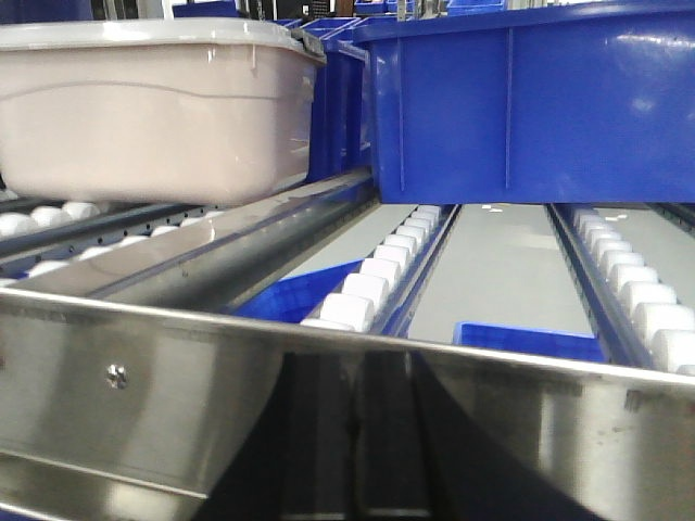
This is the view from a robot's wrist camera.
[request] Give the depth of the surface at (289, 348) relative to the camera. A rough figure will do. Answer in a sentence.
[reply] The z-distance from the camera to the surface at (289, 348) is 6 inches.
[request] Which is more close to camera, the surface at (662, 480) or the surface at (185, 256)? Answer in a sentence.
[reply] Comparing the surface at (662, 480) with the surface at (185, 256), the nearer to the camera is the surface at (662, 480).
[request] What distance separates the surface at (667, 440) from the surface at (656, 340)? A rough figure will do. Answer in a sentence.
[reply] The distance separating the surface at (667, 440) and the surface at (656, 340) is roughly 5 inches.
[request] Would you say the surface at (203, 448) or the surface at (656, 340) is farther from the camera? Answer in a sentence.
[reply] Depth comparison of the surface at (203, 448) and the surface at (656, 340): the farther is the surface at (656, 340).
[request] If you measured straight from the surface at (662, 480) to the surface at (289, 348) with a ruler, what would you get? A rough figure will do. Answer in a sentence.
[reply] The straight-line distance between the surface at (662, 480) and the surface at (289, 348) is 4 inches.
[request] What's the z-distance of the surface at (667, 440) from the camera? A rough figure will do. Answer in a sentence.
[reply] The surface at (667, 440) is at a depth of 5 inches.
[request] What's the z-distance of the surface at (368, 352) from the camera? A rough figure will do. Answer in a sentence.
[reply] In camera coordinates, the surface at (368, 352) has a depth of 5 inches.
